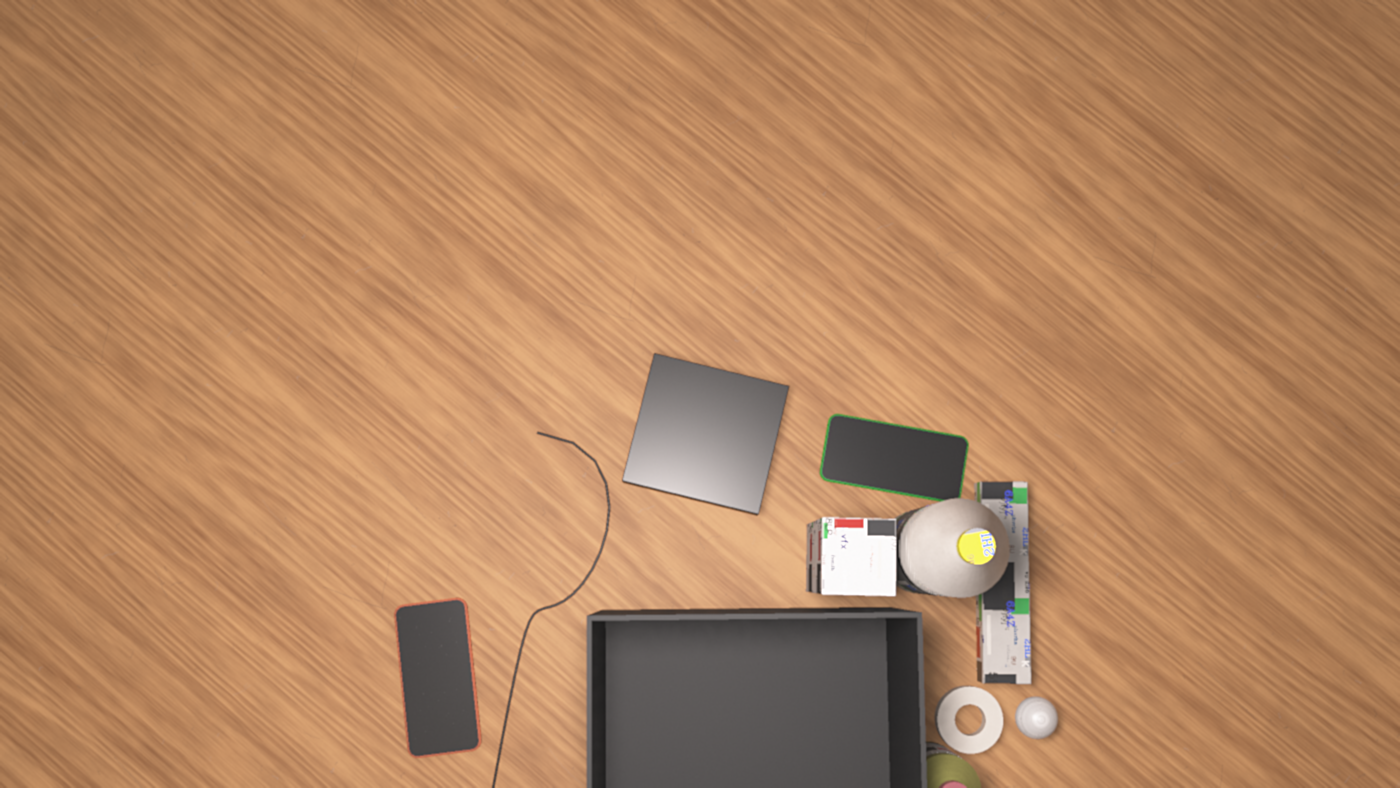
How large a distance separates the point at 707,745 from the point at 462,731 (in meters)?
0.25

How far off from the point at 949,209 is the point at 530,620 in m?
0.62

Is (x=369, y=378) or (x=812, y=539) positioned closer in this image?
(x=812, y=539)

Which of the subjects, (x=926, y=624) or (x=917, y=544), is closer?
(x=917, y=544)

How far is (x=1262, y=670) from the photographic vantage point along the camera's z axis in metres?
1.53

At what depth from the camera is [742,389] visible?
151.8 cm

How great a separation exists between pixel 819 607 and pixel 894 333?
301mm

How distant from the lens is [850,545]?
1349 millimetres

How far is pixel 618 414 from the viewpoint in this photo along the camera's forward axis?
1555 mm

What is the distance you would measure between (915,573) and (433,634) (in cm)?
51.5

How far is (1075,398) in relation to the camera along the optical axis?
1.56 m

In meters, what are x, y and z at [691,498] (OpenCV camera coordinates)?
(-0.009, 0.108, 1.516)

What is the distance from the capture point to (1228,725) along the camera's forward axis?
1.52 m

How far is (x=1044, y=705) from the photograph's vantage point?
1484mm

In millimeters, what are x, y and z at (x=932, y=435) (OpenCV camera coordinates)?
(245, 44, 1546)

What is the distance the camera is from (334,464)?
154.7 centimetres

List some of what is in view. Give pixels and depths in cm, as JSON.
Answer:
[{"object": "ball", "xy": [1036, 717], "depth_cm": 147.8}]
